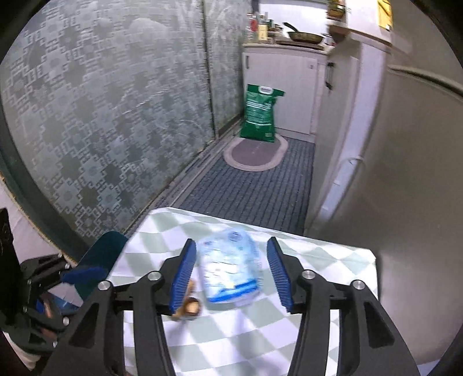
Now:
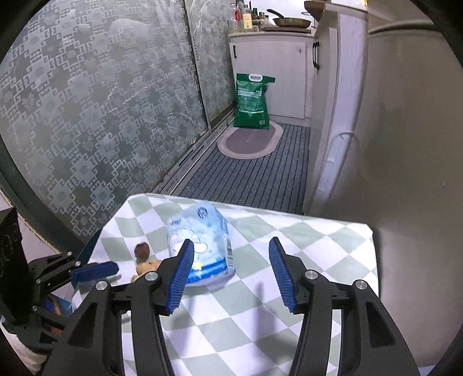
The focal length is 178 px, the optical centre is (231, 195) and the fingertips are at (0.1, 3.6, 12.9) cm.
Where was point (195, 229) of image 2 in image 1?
[226, 251]
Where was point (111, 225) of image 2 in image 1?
[136, 240]
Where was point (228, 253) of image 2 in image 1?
[258, 274]
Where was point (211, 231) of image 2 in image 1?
[243, 253]
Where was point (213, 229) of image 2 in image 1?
[244, 252]
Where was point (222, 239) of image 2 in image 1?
[253, 262]
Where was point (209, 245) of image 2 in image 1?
[240, 267]
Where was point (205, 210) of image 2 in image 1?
[238, 235]
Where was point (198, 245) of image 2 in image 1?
[229, 265]
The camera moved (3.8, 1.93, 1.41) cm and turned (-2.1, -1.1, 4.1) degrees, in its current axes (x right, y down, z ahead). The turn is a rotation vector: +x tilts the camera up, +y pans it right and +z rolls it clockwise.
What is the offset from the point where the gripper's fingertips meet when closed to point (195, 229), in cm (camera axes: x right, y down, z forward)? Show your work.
Same point in image 1: (226, 251)
Lens distortion: small
Corrected for the turn = (226, 251) rotated by (2.1, 1.1, -4.1) degrees = (233, 244)
Shift in x = 233 - 195 = 38 px
Pixels from centre = 233 - 231 = 2 px
Depth = (focal length * move right - pixels from centre * move ahead) / shift = (178 * 3.8 - 2 * 1.41) / 38 = (676.4 - 2.82) / 38 = 673.58 / 38 = 17.7 cm
Right of the camera ≈ -3.7 cm
Down from the camera ≈ 3.5 cm
Offset = (right, down, depth) - fingertips = (-3.7, 3.5, 17.7) - (0.1, 3.6, 12.9) = (-3.8, -0.1, 4.8) cm
Between the fingers? no
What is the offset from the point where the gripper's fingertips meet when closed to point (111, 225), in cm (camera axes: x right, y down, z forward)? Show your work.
Same point in image 1: (136, 240)
Lens distortion: too large to triangulate
Depth by eye ≈ 18.1 cm
Right of the camera ≈ -14.8 cm
Down from the camera ≈ 3.8 cm
Offset = (right, down, depth) - fingertips = (-14.8, 3.8, 18.1) - (0.1, 3.6, 12.9) = (-14.9, 0.2, 5.2) cm
Between the fingers? no
